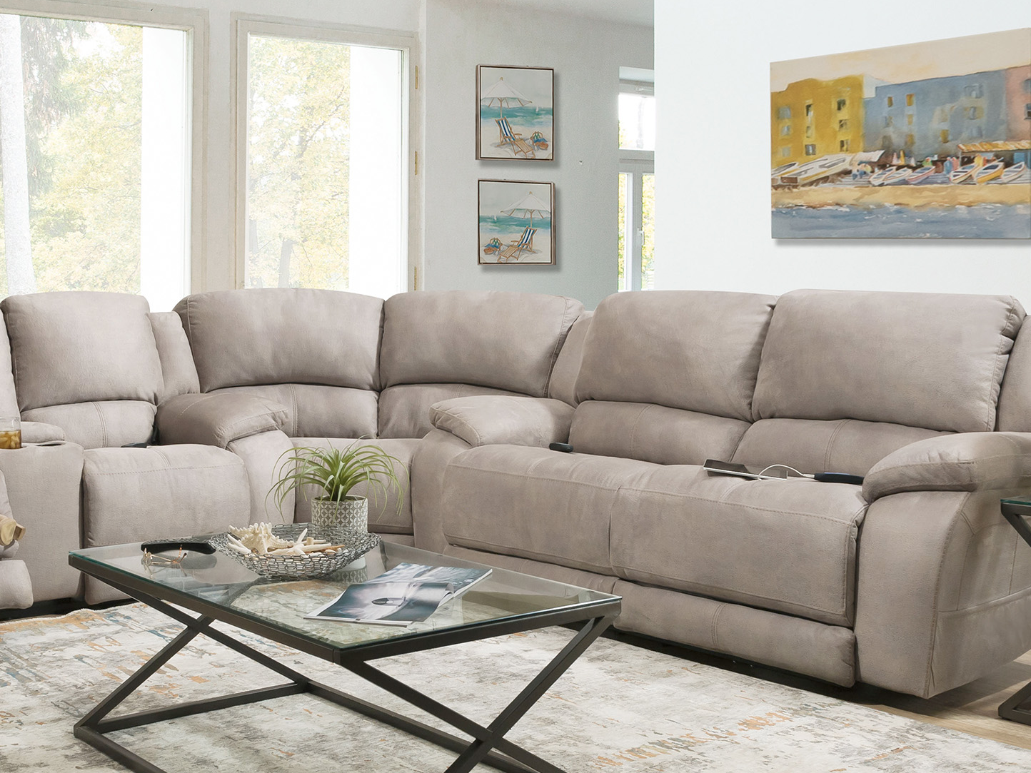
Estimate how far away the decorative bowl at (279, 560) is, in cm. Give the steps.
Edge pixels: (210, 539), (377, 547)
Physical size ≈ 35.1 cm
Size in the image = √((377 − 210)² + (547 − 539)²) = 167 px
Focal length ≈ 1340 px
Depth = focal length × physical size ÷ size in the image = 1340 × 35.1 ÷ 167 = 281.6 cm
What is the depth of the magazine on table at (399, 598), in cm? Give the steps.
Edge pixels: (307, 615), (490, 569)
Physical size ≈ 36.7 cm
Size in the image = √((490 − 307)² + (615 − 569)²) = 189 px
Depth = focal length × physical size ÷ size in the image = 1340 × 36.7 ÷ 189 = 260.2 cm
